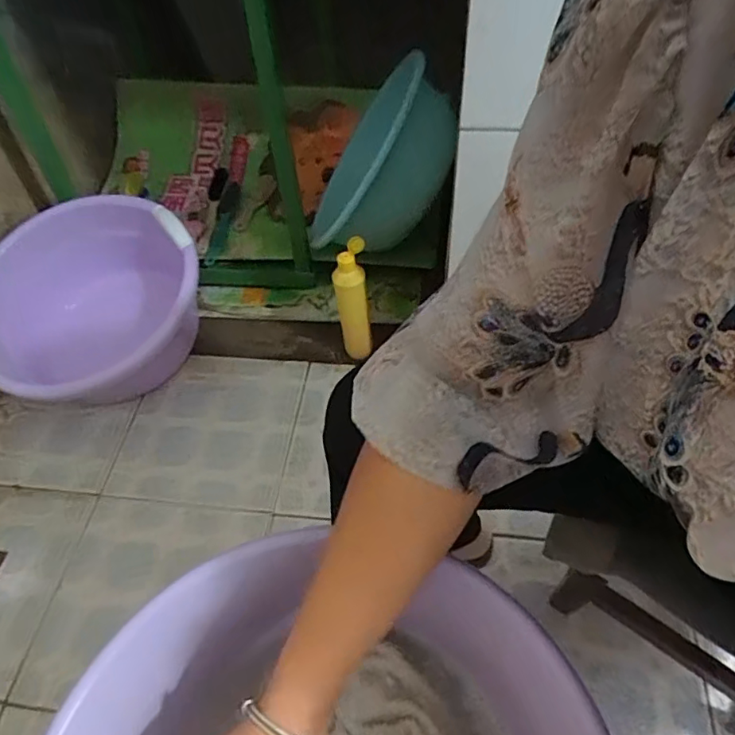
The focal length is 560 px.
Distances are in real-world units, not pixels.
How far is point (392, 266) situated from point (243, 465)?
0.478m

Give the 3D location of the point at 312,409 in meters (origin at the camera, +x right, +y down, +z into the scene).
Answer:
(-0.098, 0.074, 0.986)

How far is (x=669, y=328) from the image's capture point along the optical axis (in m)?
0.269

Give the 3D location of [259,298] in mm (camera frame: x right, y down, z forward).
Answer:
(-216, -138, 1121)

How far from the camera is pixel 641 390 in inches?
11.96

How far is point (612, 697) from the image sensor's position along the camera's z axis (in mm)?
705

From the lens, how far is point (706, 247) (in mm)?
233

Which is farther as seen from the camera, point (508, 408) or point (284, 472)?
point (284, 472)

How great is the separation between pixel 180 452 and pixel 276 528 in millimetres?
215

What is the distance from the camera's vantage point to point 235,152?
1.413 m

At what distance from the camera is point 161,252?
1.144 meters

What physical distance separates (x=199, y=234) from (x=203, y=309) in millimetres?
208

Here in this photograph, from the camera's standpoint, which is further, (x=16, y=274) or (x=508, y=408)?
(x=16, y=274)

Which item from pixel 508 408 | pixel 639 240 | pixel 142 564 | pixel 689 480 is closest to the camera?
pixel 639 240

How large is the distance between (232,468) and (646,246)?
78.3cm

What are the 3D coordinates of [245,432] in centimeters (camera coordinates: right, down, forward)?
(-21.1, 11.2, 96.6)

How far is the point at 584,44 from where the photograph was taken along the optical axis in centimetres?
21.2

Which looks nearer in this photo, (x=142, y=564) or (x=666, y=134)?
(x=666, y=134)

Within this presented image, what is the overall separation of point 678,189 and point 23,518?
1014 millimetres

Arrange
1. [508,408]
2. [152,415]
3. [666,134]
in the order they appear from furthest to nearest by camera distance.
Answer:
[152,415] → [508,408] → [666,134]

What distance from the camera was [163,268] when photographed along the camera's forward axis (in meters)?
1.177

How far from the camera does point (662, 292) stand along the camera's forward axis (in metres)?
0.260

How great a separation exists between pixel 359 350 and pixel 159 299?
50.7 centimetres
